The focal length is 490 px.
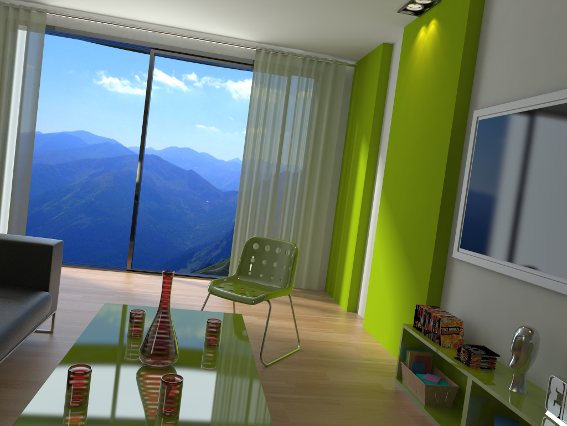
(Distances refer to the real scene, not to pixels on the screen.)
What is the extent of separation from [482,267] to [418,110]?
1443 mm

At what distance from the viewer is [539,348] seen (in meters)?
2.32

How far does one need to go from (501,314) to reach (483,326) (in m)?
0.18

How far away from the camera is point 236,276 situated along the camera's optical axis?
364 centimetres

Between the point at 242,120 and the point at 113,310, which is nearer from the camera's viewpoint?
the point at 113,310

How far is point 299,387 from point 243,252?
3.77ft

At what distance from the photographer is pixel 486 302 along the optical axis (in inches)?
109

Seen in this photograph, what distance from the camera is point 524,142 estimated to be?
2556 millimetres

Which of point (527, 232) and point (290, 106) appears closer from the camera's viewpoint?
point (527, 232)

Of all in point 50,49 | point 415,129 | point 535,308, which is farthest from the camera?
point 50,49

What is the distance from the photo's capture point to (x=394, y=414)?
2.68 m

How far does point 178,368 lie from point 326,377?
131 cm

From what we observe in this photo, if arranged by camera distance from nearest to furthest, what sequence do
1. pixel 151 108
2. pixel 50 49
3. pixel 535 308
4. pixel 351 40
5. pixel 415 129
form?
pixel 535 308
pixel 415 129
pixel 351 40
pixel 50 49
pixel 151 108

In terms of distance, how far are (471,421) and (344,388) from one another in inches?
31.5

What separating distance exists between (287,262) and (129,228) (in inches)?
336

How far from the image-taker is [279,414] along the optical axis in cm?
251

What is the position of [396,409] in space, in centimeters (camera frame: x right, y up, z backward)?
(63, -110, -275)

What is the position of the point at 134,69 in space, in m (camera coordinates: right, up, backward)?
(-3.34, 3.20, -10.99)

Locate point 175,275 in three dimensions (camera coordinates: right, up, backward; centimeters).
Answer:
(-119, -70, -544)

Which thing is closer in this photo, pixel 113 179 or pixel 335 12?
pixel 335 12

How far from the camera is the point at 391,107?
459cm

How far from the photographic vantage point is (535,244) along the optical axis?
2384 mm

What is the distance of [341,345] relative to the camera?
377cm
